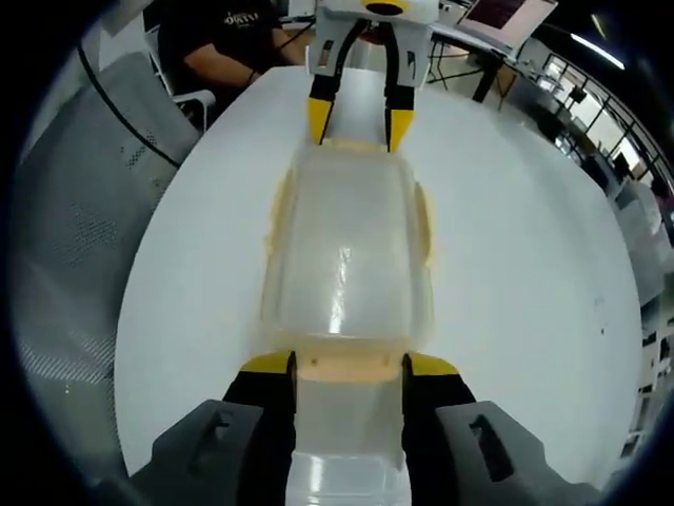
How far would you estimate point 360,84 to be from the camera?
0.954 feet

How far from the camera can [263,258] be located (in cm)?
14.9

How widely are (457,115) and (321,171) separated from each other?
28.0 centimetres

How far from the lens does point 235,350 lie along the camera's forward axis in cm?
12.1

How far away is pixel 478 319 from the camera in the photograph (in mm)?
144

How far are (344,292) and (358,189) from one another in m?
0.089

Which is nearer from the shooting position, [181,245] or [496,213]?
[181,245]

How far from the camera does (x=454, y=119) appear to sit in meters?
0.274

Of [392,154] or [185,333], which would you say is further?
[392,154]

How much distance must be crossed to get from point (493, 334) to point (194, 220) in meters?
0.262

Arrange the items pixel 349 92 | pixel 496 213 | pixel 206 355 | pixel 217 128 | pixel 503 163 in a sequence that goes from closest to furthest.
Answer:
pixel 206 355 → pixel 496 213 → pixel 217 128 → pixel 503 163 → pixel 349 92

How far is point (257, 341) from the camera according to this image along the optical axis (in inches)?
4.95

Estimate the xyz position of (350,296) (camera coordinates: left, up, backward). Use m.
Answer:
(-0.003, -0.026, -0.143)

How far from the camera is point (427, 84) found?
0.338 meters

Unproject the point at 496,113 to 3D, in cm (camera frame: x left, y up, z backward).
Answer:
(-34.7, 32.8, -34.5)

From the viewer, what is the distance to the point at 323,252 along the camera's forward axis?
0.155 meters

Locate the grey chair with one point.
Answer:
(84, 211)

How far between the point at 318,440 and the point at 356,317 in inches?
3.36
